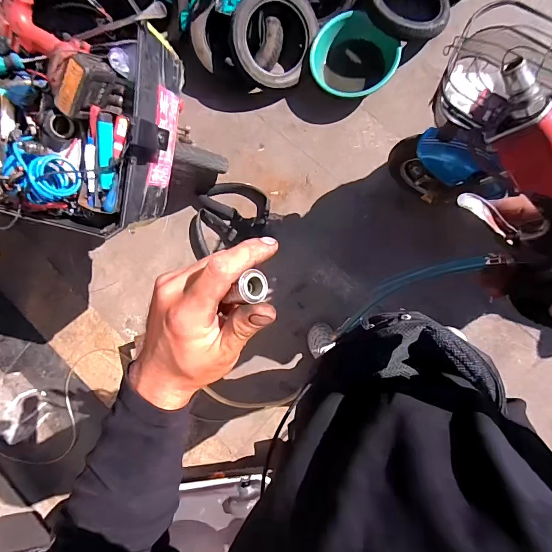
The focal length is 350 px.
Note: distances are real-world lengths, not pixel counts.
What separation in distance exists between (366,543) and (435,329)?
323 millimetres

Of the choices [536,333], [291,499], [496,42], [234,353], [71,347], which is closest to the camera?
[234,353]

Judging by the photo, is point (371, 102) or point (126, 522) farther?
point (371, 102)

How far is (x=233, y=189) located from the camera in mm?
1619

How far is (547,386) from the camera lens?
1.416 m

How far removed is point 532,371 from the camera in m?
1.411

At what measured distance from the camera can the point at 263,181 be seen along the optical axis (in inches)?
62.98

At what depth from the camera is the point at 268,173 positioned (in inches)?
62.84

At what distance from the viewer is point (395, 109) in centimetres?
146.5

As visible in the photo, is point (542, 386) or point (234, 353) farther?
point (542, 386)

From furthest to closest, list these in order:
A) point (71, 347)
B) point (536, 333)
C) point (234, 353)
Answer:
point (71, 347) > point (536, 333) > point (234, 353)

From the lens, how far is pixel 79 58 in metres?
0.631

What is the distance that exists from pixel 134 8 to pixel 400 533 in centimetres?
83.7

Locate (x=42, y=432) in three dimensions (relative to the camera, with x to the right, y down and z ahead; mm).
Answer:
(-1169, 786, 1739)

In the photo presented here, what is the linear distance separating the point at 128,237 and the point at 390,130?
1.287m

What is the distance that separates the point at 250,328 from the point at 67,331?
6.056 feet

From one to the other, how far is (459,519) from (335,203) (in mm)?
1398

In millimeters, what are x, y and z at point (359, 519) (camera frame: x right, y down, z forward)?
(61, 178, 253)

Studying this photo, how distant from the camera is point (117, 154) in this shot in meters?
0.721

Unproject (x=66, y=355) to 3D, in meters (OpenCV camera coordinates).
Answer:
(-1.073, 0.411, 1.790)

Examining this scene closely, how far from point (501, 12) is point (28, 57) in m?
1.001

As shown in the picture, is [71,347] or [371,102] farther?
[71,347]

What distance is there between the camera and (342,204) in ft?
5.015
